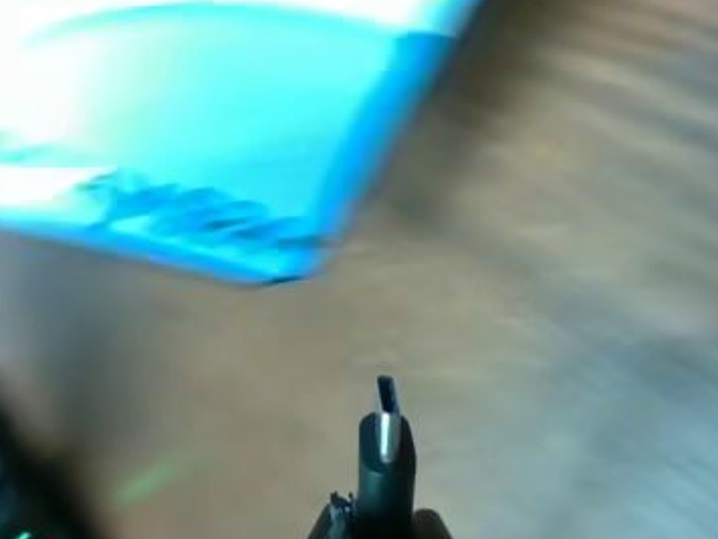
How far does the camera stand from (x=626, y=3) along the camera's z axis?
0.354 ft

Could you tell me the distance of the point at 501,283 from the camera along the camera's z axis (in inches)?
5.50

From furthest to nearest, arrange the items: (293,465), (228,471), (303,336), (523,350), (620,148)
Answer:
(228,471)
(293,465)
(303,336)
(523,350)
(620,148)

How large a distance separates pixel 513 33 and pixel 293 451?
0.491 ft

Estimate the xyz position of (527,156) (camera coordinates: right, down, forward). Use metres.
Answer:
(0.033, -0.022, 0.128)

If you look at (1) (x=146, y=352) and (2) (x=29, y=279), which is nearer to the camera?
(1) (x=146, y=352)

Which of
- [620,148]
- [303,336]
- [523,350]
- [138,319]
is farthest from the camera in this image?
[138,319]

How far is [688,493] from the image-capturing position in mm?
118

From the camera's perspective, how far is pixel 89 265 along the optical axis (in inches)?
12.09

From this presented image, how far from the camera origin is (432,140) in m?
0.145

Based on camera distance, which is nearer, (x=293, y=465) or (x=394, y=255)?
(x=394, y=255)

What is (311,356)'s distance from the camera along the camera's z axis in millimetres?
197

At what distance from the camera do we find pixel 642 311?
0.118 m

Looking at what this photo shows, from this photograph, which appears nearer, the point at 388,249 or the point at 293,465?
the point at 388,249

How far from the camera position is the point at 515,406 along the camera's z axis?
144 mm

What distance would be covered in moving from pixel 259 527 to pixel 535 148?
18.9 centimetres

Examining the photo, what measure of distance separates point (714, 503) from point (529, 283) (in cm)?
5.4

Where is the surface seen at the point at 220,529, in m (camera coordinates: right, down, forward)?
(-0.058, 0.110, 0.274)

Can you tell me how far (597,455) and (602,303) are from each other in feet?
0.109

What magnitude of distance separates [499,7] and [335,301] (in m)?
0.089

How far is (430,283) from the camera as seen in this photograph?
0.508 feet

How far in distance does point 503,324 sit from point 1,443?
0.380 m

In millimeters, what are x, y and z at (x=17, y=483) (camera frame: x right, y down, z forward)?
(-198, 125, 386)
